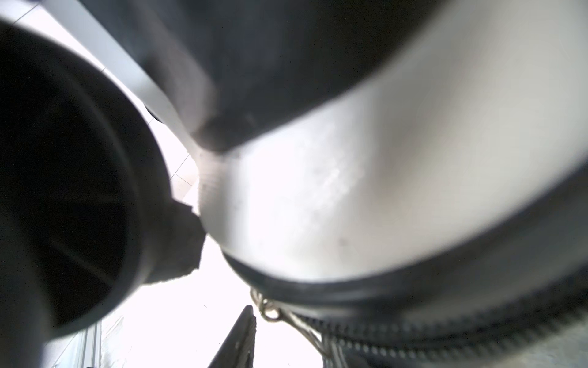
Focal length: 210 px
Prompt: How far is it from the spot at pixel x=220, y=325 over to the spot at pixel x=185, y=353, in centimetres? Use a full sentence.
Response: The 3D distance between the spot at pixel x=220, y=325 and the spot at pixel x=185, y=353 comes to 6.0 centimeters.

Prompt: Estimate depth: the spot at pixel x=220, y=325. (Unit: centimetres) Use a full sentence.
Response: The spot at pixel x=220, y=325 has a depth from the camera of 23.5 centimeters.

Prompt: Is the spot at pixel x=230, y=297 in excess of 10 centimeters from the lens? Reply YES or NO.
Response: YES

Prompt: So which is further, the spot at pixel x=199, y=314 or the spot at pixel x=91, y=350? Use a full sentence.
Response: Measured from the camera, the farther of the spot at pixel x=199, y=314 and the spot at pixel x=91, y=350 is the spot at pixel x=91, y=350.

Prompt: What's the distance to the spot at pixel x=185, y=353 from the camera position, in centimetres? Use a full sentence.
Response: The spot at pixel x=185, y=353 has a depth from the camera of 24.5 centimeters.

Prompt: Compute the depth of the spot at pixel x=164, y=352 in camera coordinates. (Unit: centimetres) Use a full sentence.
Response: Relative to the camera, the spot at pixel x=164, y=352 sits at a depth of 27.2 centimeters.

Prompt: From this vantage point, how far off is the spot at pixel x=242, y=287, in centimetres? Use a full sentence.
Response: The spot at pixel x=242, y=287 is at a depth of 24.7 centimeters.

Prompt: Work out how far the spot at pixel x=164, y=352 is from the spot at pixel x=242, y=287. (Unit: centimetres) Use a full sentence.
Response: The 3D distance between the spot at pixel x=164, y=352 and the spot at pixel x=242, y=287 comes to 14.3 centimeters.

